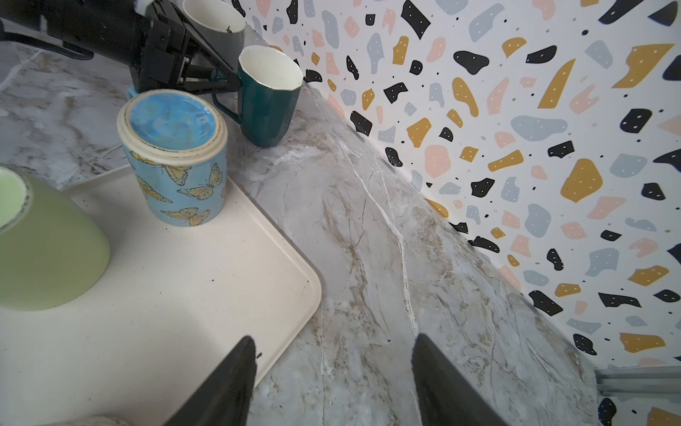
Okay, how far behind point (296, 385) does point (88, 67) sit? [metres] Roughly is fine. -> 0.09 m
Okay, how far behind the tray at (221, 276) does point (70, 86) sit? [metres] Roughly is fine. -> 0.04 m
Okay, how far behind point (145, 263) does point (530, 265) sit? [metres] Roughly is fine. -> 0.20 m
the depth at point (132, 105)? [metres] Roughly is fine. -> 0.20 m
distance from camera to point (191, 380)? [metres] Roughly is fine. -> 0.22 m
Can you estimate how far the tray at (221, 276) is from point (530, 265)? [metres] Roughly is fine. -> 0.53 m
Taking depth into account, what's the distance between point (191, 380) and point (296, 385)? [metres] Roughly is fine. -> 0.10 m
